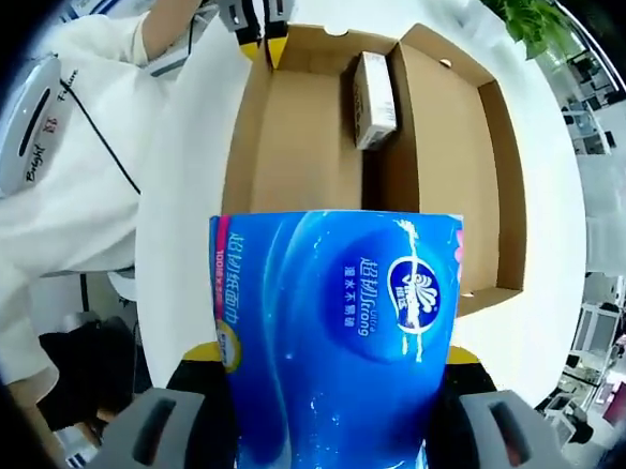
Is the distance from the camera to the spot at pixel (368,169) smaller than the distance from the camera to the spot at pixel (288,382)?
Answer:
no
Is the distance from the camera to the spot at pixel (458,80) smaller than the distance from the camera to the spot at pixel (158,86)?
Answer:
yes
Is the distance from the camera to the box seen at (295,142) smaller than the distance from the camera to the spot at pixel (375,288)?
Answer:
no
